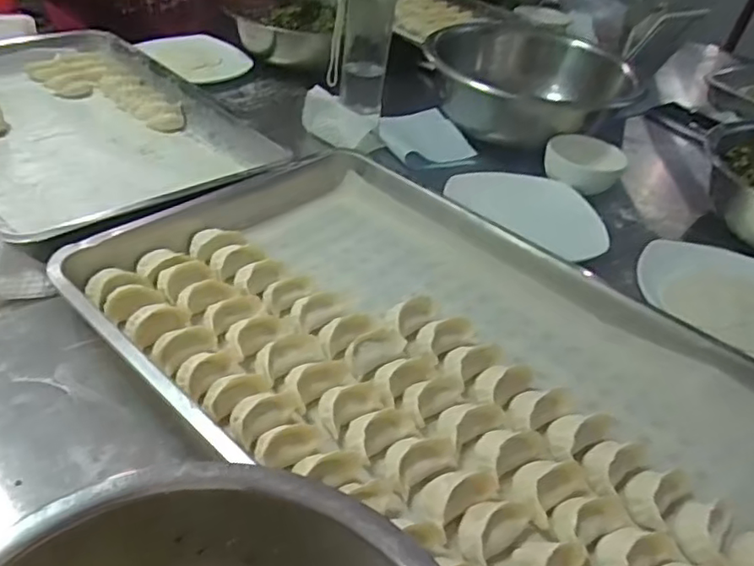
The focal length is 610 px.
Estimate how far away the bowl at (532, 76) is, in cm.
90.4
